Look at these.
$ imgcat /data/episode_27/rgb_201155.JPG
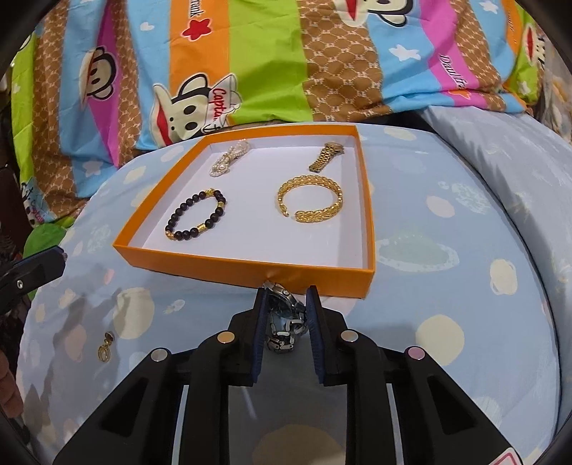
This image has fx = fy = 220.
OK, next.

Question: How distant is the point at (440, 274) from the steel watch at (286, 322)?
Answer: 11.3 centimetres

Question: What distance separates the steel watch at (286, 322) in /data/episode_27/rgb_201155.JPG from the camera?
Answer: 10.9 centimetres

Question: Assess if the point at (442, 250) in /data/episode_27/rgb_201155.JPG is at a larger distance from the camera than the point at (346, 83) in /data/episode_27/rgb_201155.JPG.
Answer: No

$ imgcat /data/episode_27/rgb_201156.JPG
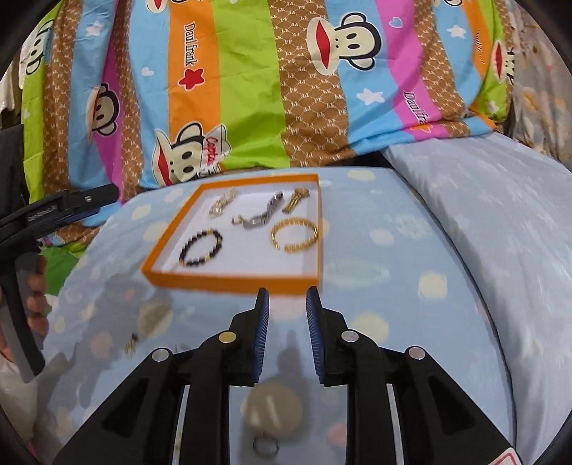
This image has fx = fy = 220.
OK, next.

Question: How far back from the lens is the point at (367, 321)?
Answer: 18.1 centimetres

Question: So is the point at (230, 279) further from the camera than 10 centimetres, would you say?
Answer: Yes

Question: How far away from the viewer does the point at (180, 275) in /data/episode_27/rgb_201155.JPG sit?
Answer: 15.9 centimetres

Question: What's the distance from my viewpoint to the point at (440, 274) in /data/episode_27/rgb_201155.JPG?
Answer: 12.9 centimetres

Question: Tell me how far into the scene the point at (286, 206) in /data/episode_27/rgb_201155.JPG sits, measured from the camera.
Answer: 19.6 centimetres

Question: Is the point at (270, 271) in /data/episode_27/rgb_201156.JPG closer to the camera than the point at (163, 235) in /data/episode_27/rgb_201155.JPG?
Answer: No

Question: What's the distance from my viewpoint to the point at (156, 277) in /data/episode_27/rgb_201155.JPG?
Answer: 16.4 centimetres

